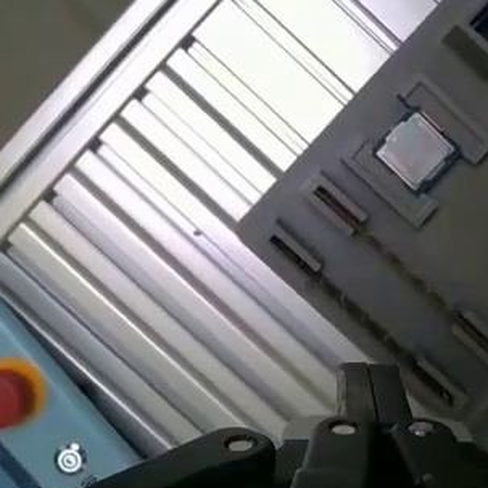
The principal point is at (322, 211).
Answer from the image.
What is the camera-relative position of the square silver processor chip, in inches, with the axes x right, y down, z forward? (1.9, -1.3, 13.7)
